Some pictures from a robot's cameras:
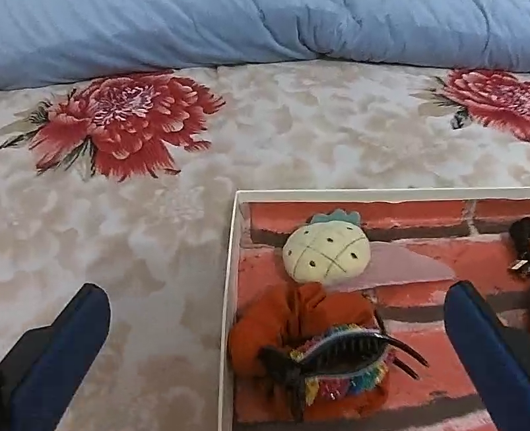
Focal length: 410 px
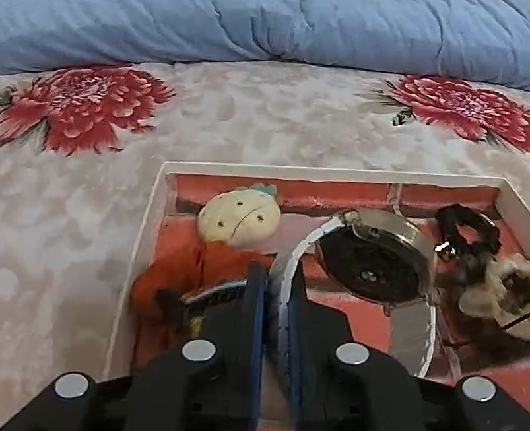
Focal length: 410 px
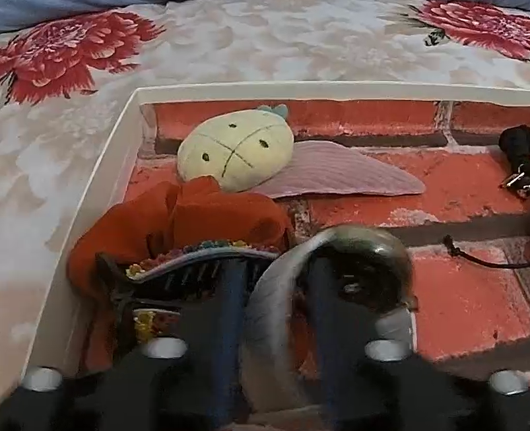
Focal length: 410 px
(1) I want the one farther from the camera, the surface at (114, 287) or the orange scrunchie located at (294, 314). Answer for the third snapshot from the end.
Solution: the surface at (114, 287)
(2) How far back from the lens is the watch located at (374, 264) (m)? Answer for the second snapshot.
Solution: approx. 0.128 metres
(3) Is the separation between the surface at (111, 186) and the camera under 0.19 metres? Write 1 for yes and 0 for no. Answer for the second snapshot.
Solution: 0
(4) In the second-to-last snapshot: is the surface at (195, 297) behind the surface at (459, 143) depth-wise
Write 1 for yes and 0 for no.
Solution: 0
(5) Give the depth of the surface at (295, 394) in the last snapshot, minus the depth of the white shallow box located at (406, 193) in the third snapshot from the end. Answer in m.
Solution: -0.228 metres
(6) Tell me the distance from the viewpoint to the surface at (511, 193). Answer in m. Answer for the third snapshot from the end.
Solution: approx. 0.331 metres
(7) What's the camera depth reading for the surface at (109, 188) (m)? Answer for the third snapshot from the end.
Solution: approx. 0.382 metres
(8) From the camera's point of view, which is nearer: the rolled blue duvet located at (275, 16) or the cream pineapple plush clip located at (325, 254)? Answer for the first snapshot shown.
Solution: the cream pineapple plush clip
